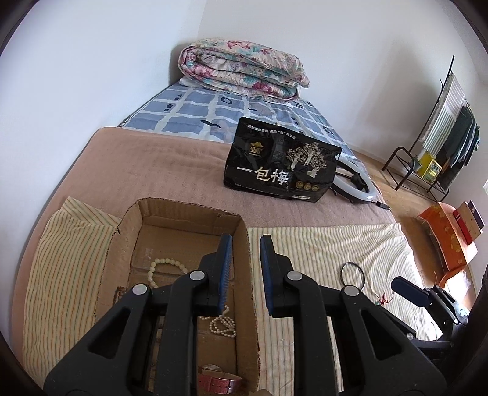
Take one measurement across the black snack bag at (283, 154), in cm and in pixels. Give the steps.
Physical size ≈ 14.5 cm
Opposite edges: (274, 196), (290, 129)
Apparent size = √((290 - 274)² + (196 - 129)²) = 69 px
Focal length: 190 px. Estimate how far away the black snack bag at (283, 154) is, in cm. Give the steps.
Depth = focal length · physical size / apparent size = 190 · 14.5 / 69 = 39.9 cm
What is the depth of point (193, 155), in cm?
44.4
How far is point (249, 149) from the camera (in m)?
0.352
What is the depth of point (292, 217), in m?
0.385
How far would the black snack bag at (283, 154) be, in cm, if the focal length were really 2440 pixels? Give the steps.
Depth = focal length · physical size / apparent size = 2440 · 14.5 / 69 = 512.8 cm
